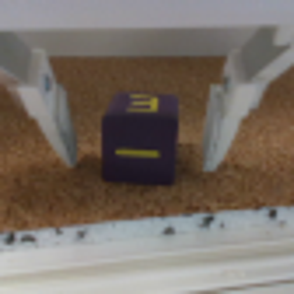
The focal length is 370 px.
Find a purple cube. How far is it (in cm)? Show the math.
Position in the image: (141, 141)
Opposite edges: (103, 138), (176, 138)
Size in pixels = 176 − 103 = 73 px
Real size ≈ 3.4 cm
Distance from the camera = focal length × real size / size in pixels = 370 × 3.4 / 73 = 17.2 cm
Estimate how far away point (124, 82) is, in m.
0.342
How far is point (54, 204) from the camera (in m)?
0.160
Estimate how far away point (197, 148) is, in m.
0.216
